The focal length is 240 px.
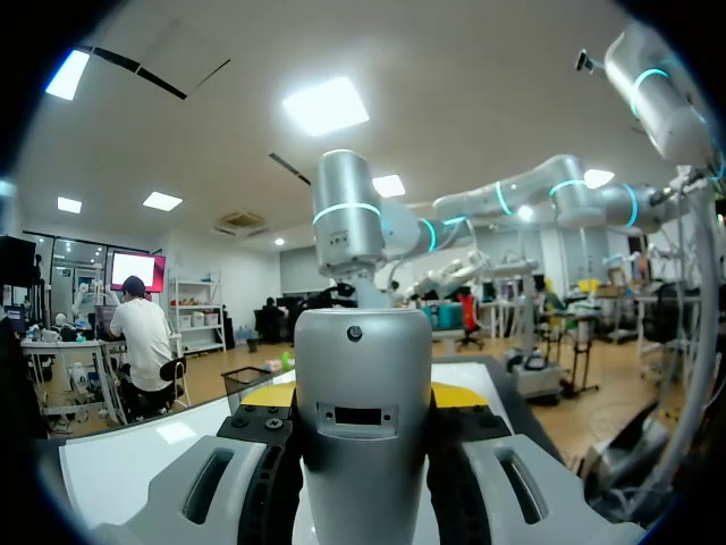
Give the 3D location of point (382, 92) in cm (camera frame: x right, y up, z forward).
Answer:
(11.6, 157.7, 155.4)

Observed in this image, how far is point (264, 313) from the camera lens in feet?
17.963

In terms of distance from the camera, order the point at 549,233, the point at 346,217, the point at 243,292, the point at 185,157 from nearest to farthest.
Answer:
the point at 346,217, the point at 185,157, the point at 549,233, the point at 243,292

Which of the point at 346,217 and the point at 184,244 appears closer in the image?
the point at 346,217

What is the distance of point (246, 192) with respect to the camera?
9.904 ft

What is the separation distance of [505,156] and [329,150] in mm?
2154

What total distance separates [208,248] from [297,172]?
321.5 centimetres

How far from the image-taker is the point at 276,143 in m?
2.087

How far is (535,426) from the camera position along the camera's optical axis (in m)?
0.269

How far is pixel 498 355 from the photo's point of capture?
3.006m

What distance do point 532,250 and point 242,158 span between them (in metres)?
5.334

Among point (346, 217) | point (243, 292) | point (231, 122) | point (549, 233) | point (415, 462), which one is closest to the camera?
point (415, 462)

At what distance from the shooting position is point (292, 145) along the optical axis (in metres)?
2.182

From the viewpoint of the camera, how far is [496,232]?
4452 millimetres

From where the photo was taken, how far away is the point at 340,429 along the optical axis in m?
0.069

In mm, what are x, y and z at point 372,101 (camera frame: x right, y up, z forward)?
(32, 1559, 1664)

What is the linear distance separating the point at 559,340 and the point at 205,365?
4940 mm

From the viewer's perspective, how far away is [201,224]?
3.773 meters

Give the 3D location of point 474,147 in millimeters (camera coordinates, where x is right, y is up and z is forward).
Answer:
(1227, 1556, 2282)

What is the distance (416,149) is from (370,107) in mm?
871

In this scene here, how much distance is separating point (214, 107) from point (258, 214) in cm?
256.5

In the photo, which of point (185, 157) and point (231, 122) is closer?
point (231, 122)

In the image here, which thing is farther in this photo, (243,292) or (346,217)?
(243,292)
